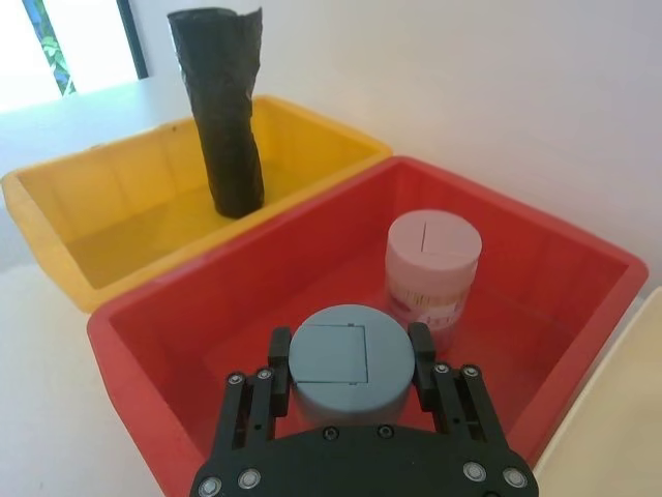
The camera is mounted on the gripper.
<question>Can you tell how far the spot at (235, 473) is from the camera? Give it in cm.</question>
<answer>Somewhere near 10.2 centimeters.</answer>
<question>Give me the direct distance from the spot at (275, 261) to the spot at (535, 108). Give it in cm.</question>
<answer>~21.9 centimeters</answer>
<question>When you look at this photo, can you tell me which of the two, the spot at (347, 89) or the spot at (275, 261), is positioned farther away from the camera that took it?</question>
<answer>It's the spot at (347, 89).</answer>
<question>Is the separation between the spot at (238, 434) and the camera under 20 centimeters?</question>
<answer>Yes.</answer>
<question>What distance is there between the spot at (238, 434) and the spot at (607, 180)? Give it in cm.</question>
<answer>29.2 centimeters or so.</answer>
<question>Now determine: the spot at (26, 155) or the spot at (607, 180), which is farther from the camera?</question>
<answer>The farther one is the spot at (26, 155).</answer>
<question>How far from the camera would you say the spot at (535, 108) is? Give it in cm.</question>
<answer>About 29.7 centimeters from the camera.</answer>
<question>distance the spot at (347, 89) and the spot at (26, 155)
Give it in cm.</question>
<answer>My estimate is 37.8 centimeters.</answer>
